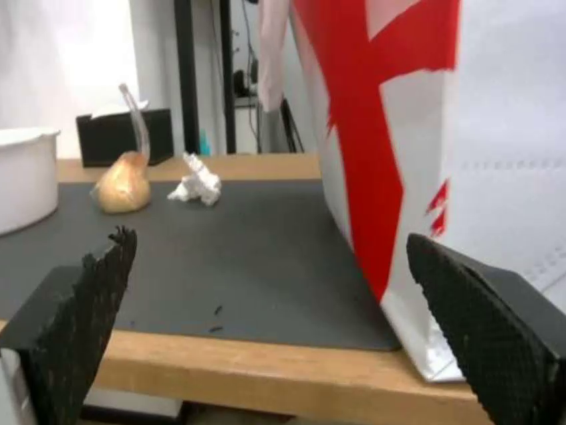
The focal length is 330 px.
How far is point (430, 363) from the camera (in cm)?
19.3
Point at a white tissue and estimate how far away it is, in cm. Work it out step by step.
Position in the image: (202, 185)
Endpoints: (183, 177), (220, 191)
Span in pixels = sqrt((220 - 183)^2 + (191 - 177)^2) = 40 px
Physical span: about 6.0 cm
Depth = focal length * physical span / span in pixels = 330 * 6.0 / 40 = 49.5 cm
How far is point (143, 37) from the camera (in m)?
0.945
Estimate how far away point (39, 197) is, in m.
0.471
